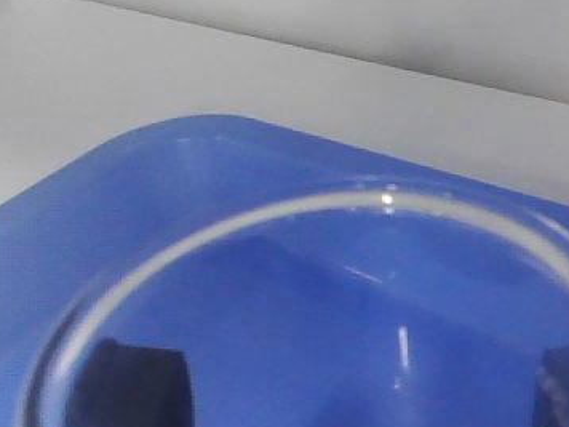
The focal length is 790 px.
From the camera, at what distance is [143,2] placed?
489 millimetres

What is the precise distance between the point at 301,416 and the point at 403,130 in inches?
5.71

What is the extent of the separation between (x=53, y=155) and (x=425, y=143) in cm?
16.5

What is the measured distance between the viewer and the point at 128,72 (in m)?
0.42

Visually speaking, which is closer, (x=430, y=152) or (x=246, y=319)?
(x=246, y=319)

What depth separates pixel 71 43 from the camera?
467 millimetres

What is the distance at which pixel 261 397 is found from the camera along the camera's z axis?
22.0 cm

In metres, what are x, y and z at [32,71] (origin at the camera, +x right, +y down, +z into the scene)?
(-0.135, -0.077, 0.443)

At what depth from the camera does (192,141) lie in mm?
258

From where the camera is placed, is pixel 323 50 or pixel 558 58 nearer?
pixel 558 58

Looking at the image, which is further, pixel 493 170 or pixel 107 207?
pixel 493 170

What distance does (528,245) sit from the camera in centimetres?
12.6

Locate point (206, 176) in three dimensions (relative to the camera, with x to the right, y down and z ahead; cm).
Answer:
(-2.5, -1.2, 26.2)

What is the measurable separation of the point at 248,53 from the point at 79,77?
0.296 feet

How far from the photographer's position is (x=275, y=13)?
1.370 feet

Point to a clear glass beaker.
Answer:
[336, 381]

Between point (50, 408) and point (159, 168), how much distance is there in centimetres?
16.8

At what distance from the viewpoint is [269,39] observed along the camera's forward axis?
433mm
